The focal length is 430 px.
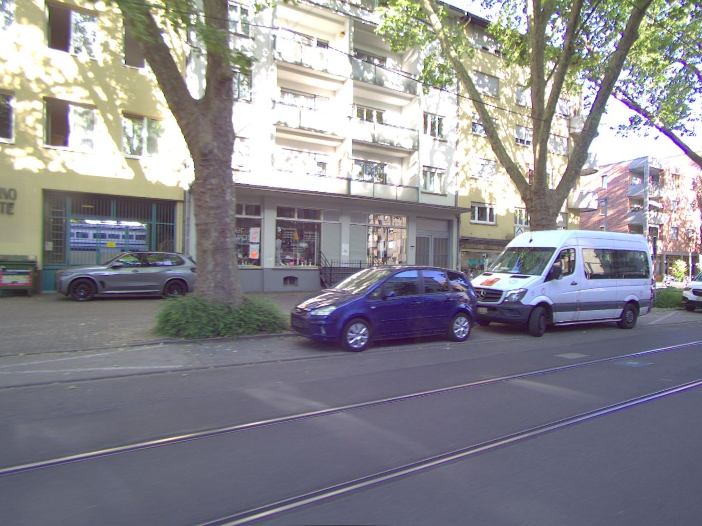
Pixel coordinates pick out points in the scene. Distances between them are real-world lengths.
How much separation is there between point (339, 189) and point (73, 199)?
13.1 metres

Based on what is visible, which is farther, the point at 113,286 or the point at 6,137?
the point at 6,137

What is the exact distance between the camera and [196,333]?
8571 mm

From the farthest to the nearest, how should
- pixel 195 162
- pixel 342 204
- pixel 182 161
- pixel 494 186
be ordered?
pixel 494 186
pixel 342 204
pixel 182 161
pixel 195 162

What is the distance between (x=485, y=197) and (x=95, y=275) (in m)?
22.7

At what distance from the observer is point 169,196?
18590 millimetres

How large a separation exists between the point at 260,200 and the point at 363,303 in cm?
1406

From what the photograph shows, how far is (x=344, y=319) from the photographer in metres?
7.95

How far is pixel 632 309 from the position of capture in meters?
12.4

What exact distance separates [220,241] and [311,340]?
2.81 metres

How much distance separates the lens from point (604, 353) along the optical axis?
783 cm

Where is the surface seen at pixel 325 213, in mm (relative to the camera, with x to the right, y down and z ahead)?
(-1337, -2464, 22467)

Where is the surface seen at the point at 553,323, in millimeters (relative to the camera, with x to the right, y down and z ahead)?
(5540, 1589, 11933)

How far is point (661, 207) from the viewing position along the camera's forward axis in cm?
5079

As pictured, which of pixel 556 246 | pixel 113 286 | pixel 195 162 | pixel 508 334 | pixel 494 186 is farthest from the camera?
pixel 494 186

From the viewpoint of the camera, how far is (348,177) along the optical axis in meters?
22.6

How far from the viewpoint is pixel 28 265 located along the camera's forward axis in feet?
50.1

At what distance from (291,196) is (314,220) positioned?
2.02m

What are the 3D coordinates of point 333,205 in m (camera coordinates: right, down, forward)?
(-0.93, -2.88, 22.65)

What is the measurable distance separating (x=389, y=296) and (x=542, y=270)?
446 centimetres

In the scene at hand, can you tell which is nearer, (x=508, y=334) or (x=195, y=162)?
(x=195, y=162)

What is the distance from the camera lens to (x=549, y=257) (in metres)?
10.7

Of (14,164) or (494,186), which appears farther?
(494,186)
